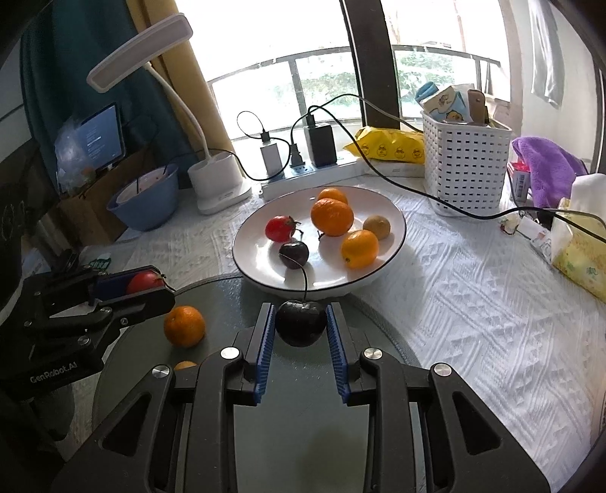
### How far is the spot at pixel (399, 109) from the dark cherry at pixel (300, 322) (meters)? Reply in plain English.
In the real scene, the spot at pixel (399, 109) and the dark cherry at pixel (300, 322) are separated by 0.419 meters, point to point.

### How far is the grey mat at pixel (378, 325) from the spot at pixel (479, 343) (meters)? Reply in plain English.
In the real scene, the grey mat at pixel (378, 325) and the spot at pixel (479, 343) are separated by 0.086 meters, point to point.

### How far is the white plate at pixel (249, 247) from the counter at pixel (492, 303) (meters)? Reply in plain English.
In the real scene, the white plate at pixel (249, 247) and the counter at pixel (492, 303) are separated by 0.247 meters, point to point.

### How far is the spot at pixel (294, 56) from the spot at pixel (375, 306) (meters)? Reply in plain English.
In the real scene, the spot at pixel (294, 56) and the spot at pixel (375, 306) are separated by 1.803 meters, point to point.

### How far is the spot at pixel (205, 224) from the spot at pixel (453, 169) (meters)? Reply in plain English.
In the real scene, the spot at pixel (205, 224) and the spot at pixel (453, 169) are separated by 0.351 meters, point to point.

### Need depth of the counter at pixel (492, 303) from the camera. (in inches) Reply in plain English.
From the viewpoint of this photo, the counter at pixel (492, 303) is 5.7 inches away.

